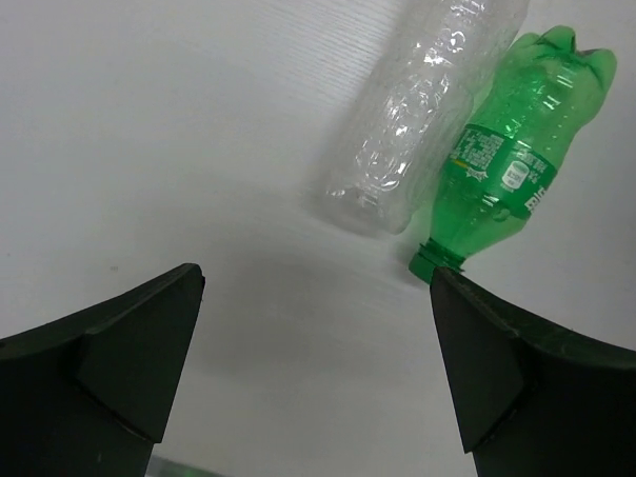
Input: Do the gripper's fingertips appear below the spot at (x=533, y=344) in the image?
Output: No.
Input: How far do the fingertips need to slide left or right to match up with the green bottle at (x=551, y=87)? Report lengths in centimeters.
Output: Right 12.6 cm.
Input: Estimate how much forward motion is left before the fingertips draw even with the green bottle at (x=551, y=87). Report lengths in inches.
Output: Approximately 4.7 in.
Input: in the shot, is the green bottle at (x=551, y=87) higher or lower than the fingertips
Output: Higher.
